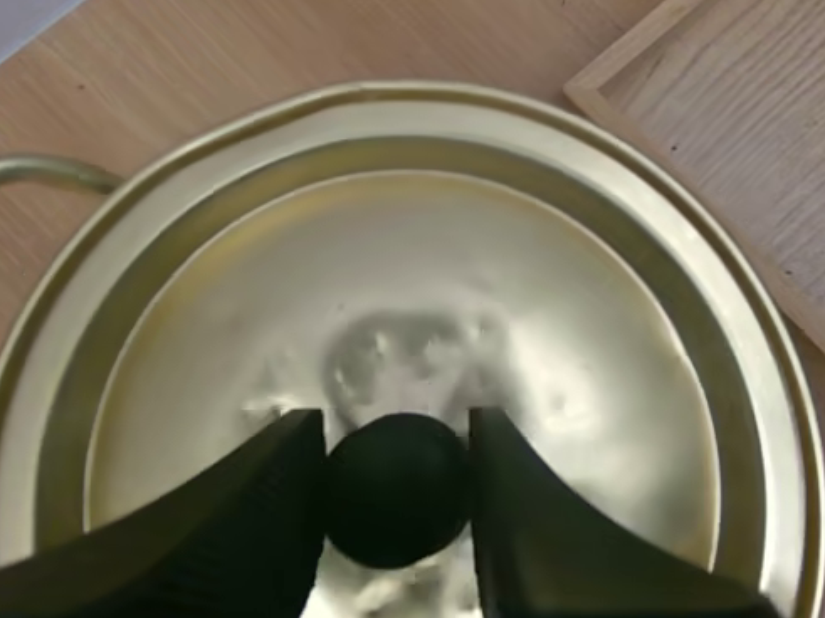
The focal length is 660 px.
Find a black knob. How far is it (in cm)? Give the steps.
Pixel: (395, 491)
Edges: (397, 413), (397, 570)
Apparent size = 570 - 413 = 157 px
True size ~ 2.7 cm
Distance = focal length * true size / apparent size = 660 * 2.7 / 157 = 11.4 cm
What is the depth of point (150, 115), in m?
0.226
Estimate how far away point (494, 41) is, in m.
0.232
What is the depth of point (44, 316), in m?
0.136
